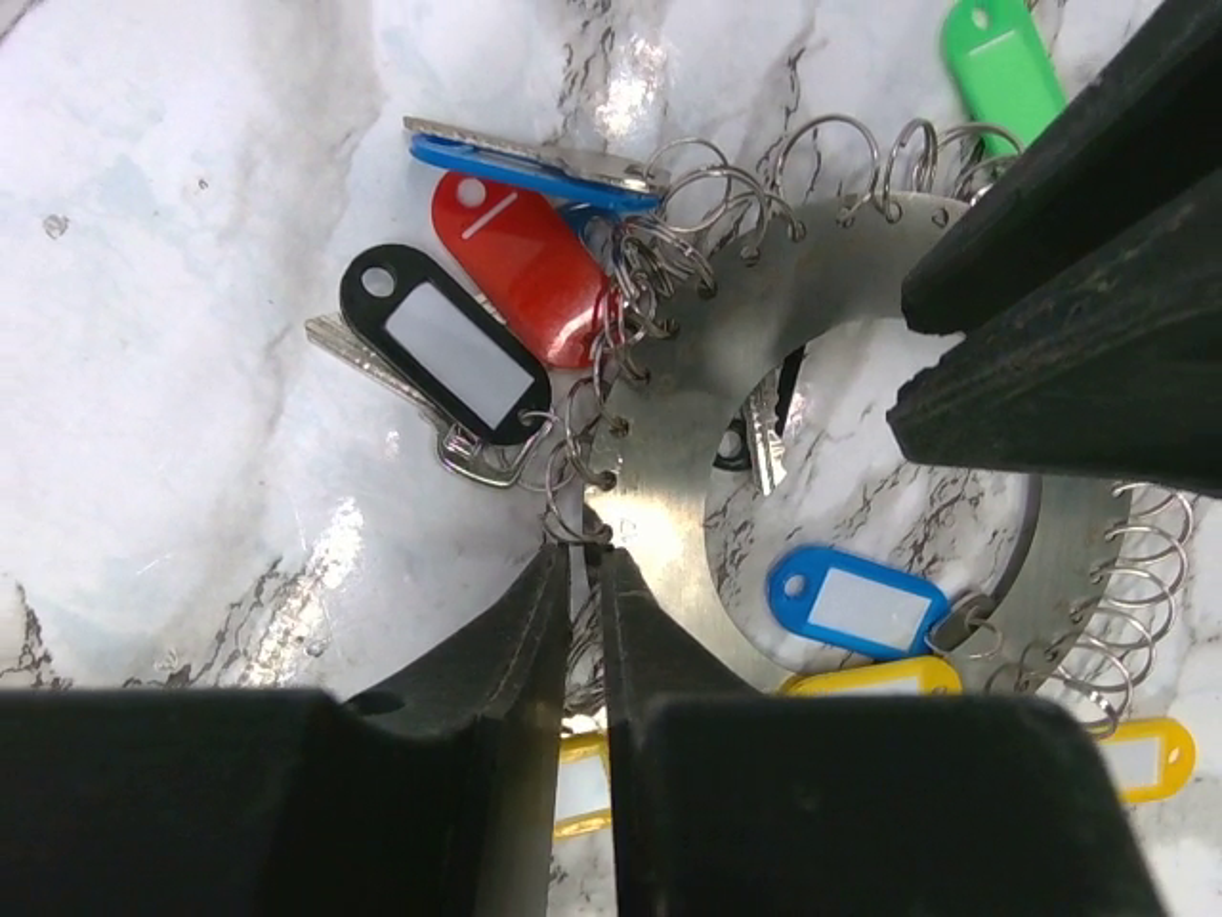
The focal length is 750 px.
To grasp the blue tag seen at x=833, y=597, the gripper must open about 22 millimeters.
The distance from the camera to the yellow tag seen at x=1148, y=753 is 202 millimeters.
